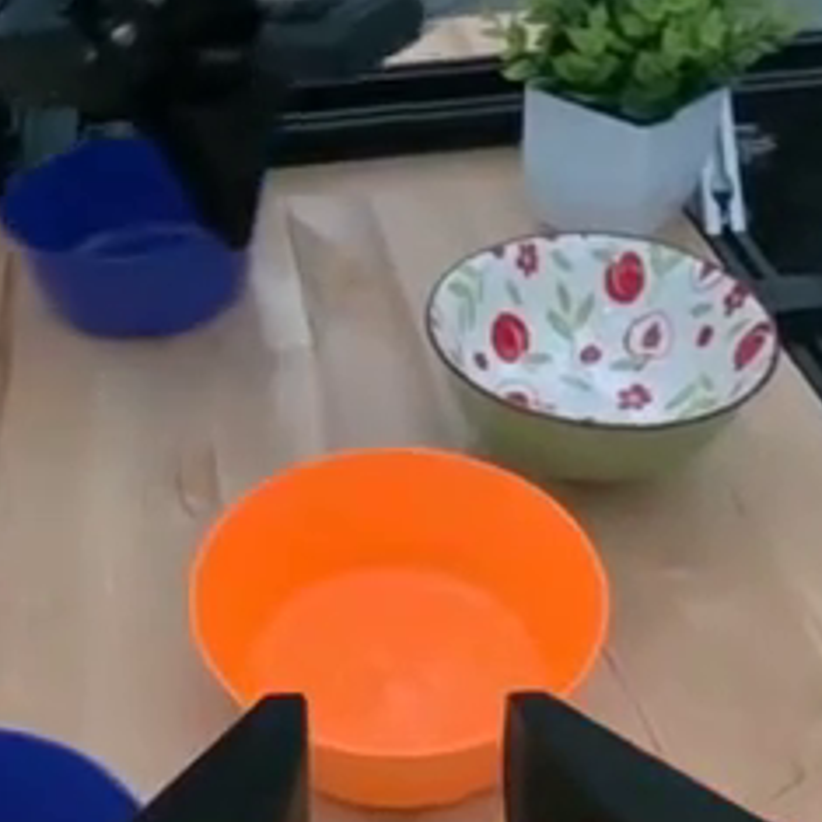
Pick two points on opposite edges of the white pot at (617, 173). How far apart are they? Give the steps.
True size ≈ 8.2 cm
Edges: (522, 159), (704, 163)
Apparent size = √((704 - 522)² + (163 - 159)²) = 182 px
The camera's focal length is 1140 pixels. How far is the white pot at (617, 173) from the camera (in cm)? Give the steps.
Depth = focal length × true size / apparent size = 1140 × 8.2 / 182 = 51.4 cm
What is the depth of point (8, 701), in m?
0.357
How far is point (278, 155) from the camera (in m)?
0.596
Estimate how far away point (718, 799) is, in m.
0.080
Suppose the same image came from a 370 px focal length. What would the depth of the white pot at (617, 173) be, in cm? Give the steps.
Depth = focal length × true size / apparent size = 370 × 8.2 / 182 = 16.7 cm
